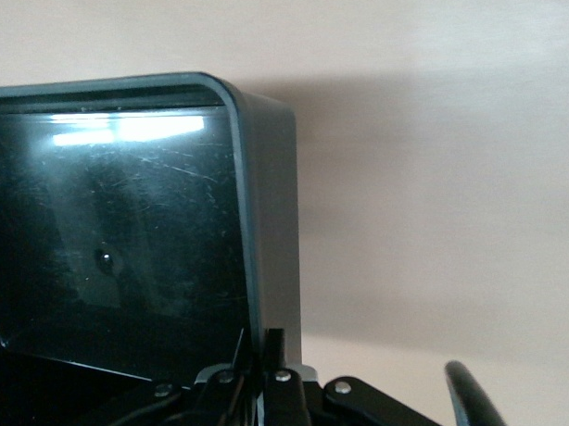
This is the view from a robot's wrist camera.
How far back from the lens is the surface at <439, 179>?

Approx. 302 mm.

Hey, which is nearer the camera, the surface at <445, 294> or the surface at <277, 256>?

The surface at <277, 256>.

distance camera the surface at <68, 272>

Approx. 283 mm.

